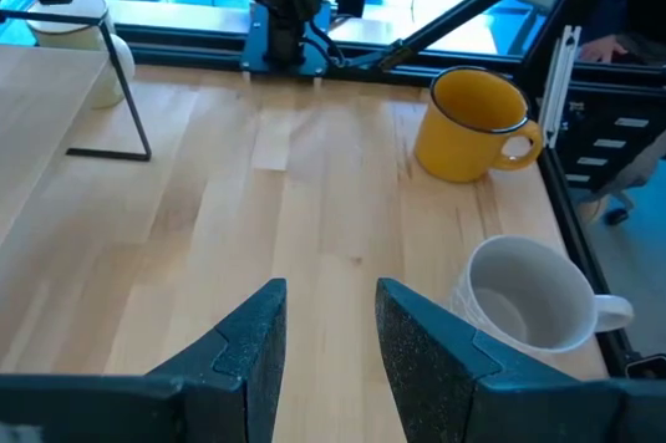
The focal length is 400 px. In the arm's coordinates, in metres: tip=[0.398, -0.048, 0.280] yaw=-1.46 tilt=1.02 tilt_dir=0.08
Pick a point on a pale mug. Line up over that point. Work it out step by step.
Pale mug: pixel (525, 294)
Going straight down, the gripper lands: below the image
Error right in the image ≈ 0.224 m
Error up in the image ≈ 0.131 m
Image right, in the arm's axes = (cos(yaw), sin(yaw)) = (cos(-1.46), sin(-1.46)) = (0.111, -0.994)
Image up, in the arm's axes = (-sin(yaw), cos(yaw)) = (0.994, 0.111)
Move = error right * image right + error up * image up = 0.224 * (0.111, -0.994) + 0.131 * (0.994, 0.111) = (0.155, -0.208) m
Goal = tip + move = (0.398, -0.048) + (0.155, -0.208) = (0.553, -0.256) m
Distance to move = sqrt(0.155^2 + (-0.208)^2) = 0.259 m
Lined up already (within 0.02 m)? 0.259 >= 0.02, so no
